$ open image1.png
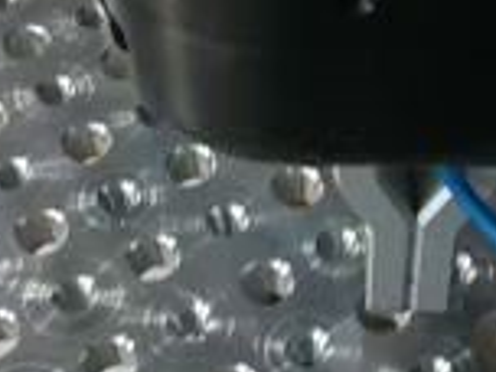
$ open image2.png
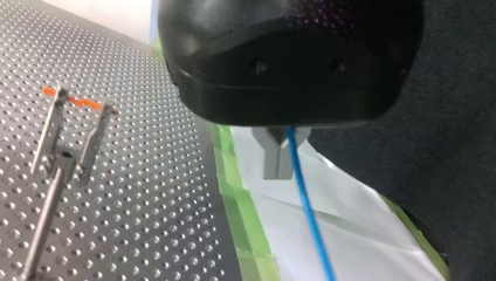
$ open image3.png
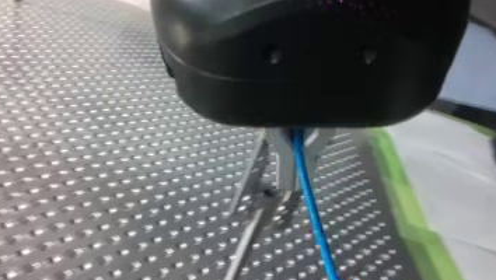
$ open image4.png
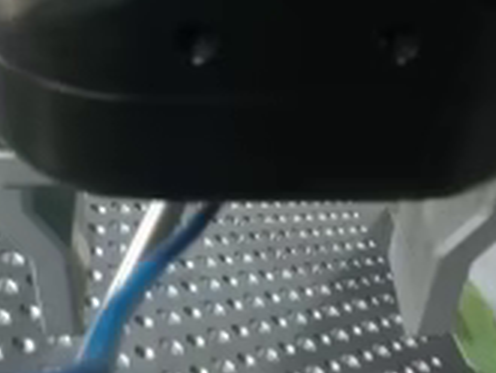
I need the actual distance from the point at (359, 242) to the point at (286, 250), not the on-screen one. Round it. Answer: roughly 8 centimetres
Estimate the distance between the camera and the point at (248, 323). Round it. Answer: roughly 35 centimetres
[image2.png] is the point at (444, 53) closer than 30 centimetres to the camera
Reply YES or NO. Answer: NO
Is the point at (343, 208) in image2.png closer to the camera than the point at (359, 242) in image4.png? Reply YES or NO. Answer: NO
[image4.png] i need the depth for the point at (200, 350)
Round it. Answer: roughly 31 centimetres
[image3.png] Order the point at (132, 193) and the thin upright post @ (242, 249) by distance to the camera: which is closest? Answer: the thin upright post @ (242, 249)
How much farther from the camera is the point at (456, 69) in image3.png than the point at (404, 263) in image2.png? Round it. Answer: 42 centimetres
